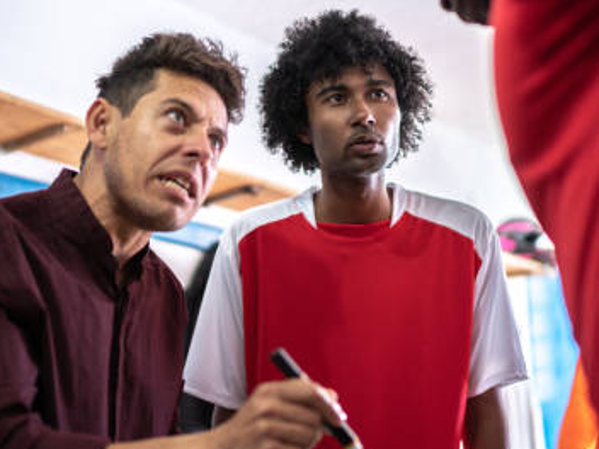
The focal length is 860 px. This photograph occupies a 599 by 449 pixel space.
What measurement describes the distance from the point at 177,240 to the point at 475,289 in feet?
5.29

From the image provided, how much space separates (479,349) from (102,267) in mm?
807

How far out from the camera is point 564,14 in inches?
22.8

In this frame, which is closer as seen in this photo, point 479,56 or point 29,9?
point 29,9

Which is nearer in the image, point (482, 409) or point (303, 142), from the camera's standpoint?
point (482, 409)

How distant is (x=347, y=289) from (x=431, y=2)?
2.13 meters

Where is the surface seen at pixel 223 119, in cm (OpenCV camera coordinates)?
(-14, -20, 159)

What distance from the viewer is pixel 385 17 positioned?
368 centimetres

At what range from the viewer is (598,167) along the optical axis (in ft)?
1.90

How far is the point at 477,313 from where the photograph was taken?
179cm

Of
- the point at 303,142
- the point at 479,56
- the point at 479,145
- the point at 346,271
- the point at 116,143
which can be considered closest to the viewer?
the point at 116,143

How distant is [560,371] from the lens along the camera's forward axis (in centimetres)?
478

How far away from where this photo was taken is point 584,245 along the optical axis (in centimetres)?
60

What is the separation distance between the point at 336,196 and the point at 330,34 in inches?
18.2

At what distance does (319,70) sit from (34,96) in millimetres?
1250

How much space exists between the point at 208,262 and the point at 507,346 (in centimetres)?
162

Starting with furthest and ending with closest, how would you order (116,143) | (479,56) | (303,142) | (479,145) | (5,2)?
(479,145) → (479,56) → (5,2) → (303,142) → (116,143)

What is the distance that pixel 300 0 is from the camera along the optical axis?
3.50 metres

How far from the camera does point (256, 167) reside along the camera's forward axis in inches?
142

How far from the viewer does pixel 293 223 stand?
1835 millimetres

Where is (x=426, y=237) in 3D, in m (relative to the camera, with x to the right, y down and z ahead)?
(0.27, 0.03, 1.82)

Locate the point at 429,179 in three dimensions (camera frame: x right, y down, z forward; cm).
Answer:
(68, -24, 453)

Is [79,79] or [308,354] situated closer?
[308,354]
